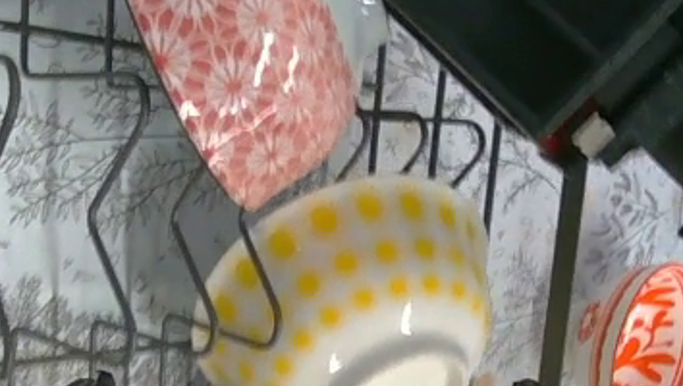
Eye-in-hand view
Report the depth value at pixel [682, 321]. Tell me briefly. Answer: It's roughly 56.0 cm from the lens.
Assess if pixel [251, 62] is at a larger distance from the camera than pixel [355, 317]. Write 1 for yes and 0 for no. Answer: 0
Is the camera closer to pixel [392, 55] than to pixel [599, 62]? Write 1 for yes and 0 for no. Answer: 0
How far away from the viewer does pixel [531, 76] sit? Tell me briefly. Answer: About 22.1 cm from the camera.
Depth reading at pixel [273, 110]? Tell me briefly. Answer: I'd say 22.1 cm.
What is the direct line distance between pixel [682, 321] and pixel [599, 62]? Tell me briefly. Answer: approx 40.4 cm
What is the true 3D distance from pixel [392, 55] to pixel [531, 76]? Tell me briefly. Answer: They're about 20.0 cm apart.
